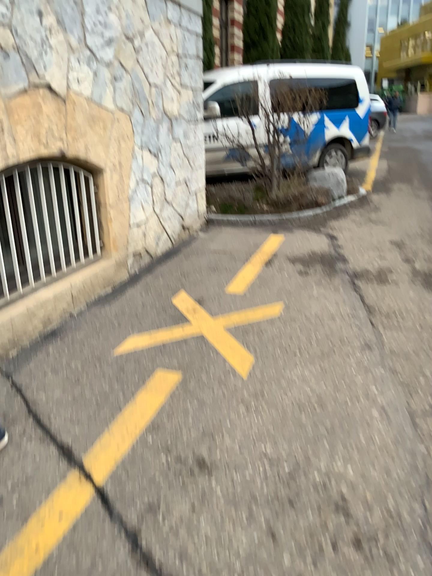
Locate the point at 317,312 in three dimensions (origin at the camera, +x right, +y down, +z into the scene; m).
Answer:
(0.72, 0.22, 3.36)

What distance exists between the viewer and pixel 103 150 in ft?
11.2

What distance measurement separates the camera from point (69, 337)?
2986 millimetres

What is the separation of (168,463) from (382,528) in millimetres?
833

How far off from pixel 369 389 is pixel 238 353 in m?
0.72

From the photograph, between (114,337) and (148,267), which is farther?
(148,267)

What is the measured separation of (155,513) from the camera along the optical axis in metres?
1.71

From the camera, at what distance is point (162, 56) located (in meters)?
4.10

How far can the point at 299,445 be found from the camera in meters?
2.05

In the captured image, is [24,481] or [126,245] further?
[126,245]

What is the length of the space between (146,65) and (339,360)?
2.78 metres

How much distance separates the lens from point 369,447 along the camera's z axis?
2033mm

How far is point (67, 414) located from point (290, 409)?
1067mm

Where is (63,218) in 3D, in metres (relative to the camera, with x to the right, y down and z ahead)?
(-1.01, -0.42, 3.16)

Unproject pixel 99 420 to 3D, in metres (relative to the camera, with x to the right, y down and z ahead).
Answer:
(-0.54, 0.65, 2.22)

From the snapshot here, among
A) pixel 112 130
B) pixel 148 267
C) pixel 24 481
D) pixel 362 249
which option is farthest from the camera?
pixel 362 249

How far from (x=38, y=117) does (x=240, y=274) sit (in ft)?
6.79

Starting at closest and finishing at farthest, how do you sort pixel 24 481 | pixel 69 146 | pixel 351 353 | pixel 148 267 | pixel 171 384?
pixel 24 481 < pixel 171 384 < pixel 351 353 < pixel 69 146 < pixel 148 267

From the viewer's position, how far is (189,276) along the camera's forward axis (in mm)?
4078

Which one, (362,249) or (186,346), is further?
(362,249)

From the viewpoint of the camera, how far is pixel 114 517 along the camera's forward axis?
1688 mm

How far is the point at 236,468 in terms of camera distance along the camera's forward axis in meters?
1.92

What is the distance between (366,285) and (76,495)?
2811 mm
